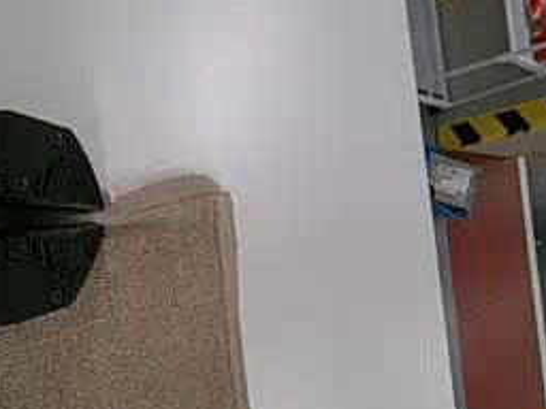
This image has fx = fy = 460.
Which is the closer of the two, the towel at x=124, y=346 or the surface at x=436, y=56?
The towel at x=124, y=346.
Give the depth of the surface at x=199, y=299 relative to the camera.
23.2 cm.
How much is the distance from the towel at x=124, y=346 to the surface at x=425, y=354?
24.9 cm.
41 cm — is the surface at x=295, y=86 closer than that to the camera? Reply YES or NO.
YES.
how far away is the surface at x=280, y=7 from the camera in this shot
30.2 cm.
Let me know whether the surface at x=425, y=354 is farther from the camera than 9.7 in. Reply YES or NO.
YES.
